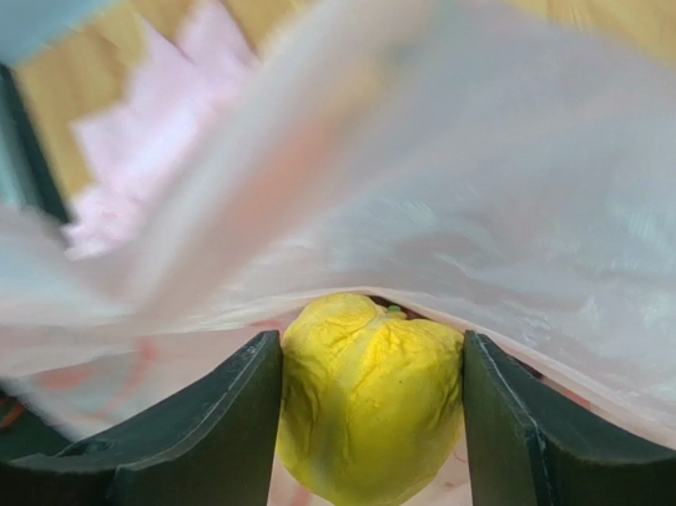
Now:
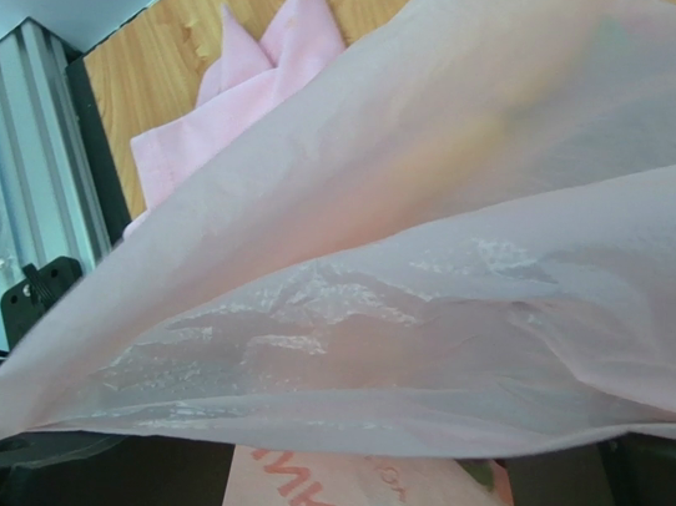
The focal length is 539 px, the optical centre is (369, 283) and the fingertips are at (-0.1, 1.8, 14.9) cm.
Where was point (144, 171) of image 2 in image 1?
[93, 152]
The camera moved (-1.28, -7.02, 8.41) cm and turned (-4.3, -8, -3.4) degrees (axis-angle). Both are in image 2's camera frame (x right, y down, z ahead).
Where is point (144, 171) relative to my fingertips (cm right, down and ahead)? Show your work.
Same point in image 1: (93, 152)
Lens distortion: small
With the camera's turn undone = (93, 152) rotated by (4.3, 8, 3.4) degrees = (186, 104)
Shift in y = 104 − 171 = -67 px
Pixels from centre = 104 − 283 = -179 px
Depth = (focal length × move down − pixels from centre × move ahead) / shift = (539 × (-7.02) − (-179) × 8.41) / (-67) = (-3783.78 − (-1505.39)) / (-67) = -2278.39 / (-67) = 34.0 cm
Right of the camera ≈ -14.3 cm
Down from the camera ≈ -7.1 cm
Offset = (right, down, depth) − fingertips = (-14.3, -7.1, 34.0) − (-0.1, 1.8, 14.9) = (-14.2, -8.9, 19.1) cm
Between the fingers? no
